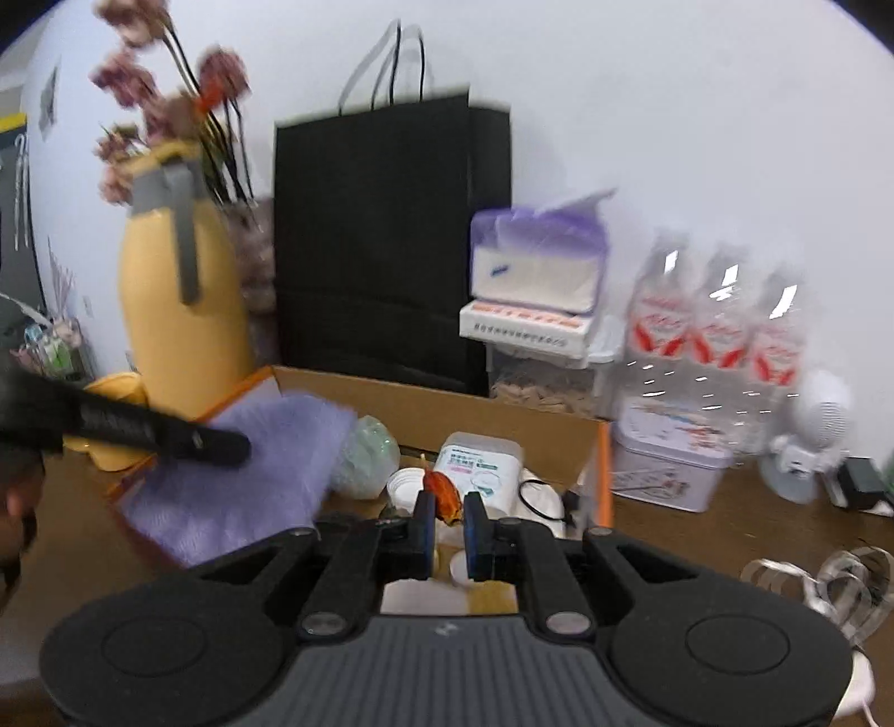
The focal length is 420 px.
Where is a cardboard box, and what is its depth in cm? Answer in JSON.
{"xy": [532, 329], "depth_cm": 28.9}
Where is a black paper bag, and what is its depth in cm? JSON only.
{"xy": [380, 193], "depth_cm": 33.8}
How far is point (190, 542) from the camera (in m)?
0.195
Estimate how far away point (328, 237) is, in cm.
38.5
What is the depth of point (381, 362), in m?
0.416
